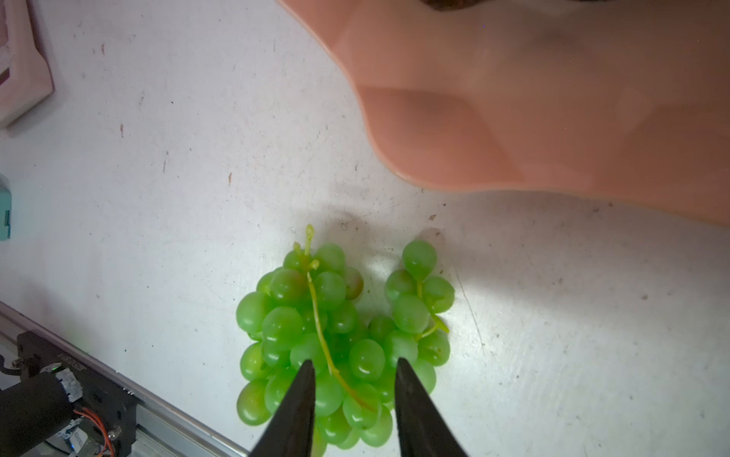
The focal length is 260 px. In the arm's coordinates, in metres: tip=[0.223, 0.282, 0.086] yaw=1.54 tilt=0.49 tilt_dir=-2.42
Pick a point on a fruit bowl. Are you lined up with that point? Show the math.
Fruit bowl: pixel (561, 96)
Spot straight below the gripper: (388, 298)
Offset right in the picture: about 0.074 m
Offset up in the picture: about 0.097 m
Picture right, in the arm's axes = (cos(yaw), sin(yaw)) = (cos(1.54), sin(1.54)) = (0.031, 1.000)
Picture up, in the arm's axes = (-sin(yaw), cos(yaw)) = (-1.000, 0.031)
Move = offset right * picture right + offset up * picture up = 0.074 * (0.031, 1.000) + 0.097 * (-1.000, 0.031) = (-0.095, 0.077) m
New position = tip + move = (0.223, 0.282) + (-0.095, 0.077) = (0.128, 0.359) m
Length of the move = sqrt((-0.095)^2 + 0.077^2) = 0.122 m
Lined up (within 0.02 m)? 0.122 >= 0.02, so no
